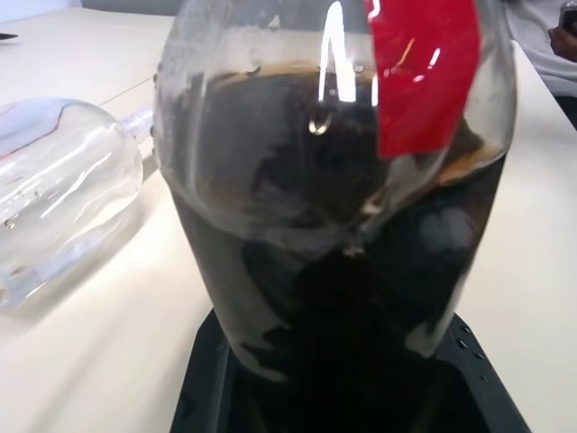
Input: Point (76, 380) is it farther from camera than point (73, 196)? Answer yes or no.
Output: no
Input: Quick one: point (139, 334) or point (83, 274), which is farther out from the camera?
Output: point (83, 274)
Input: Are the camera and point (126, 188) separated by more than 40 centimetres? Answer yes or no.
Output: no
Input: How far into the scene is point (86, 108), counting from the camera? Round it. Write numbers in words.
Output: sixteen centimetres
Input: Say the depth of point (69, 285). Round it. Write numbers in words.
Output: fifteen centimetres
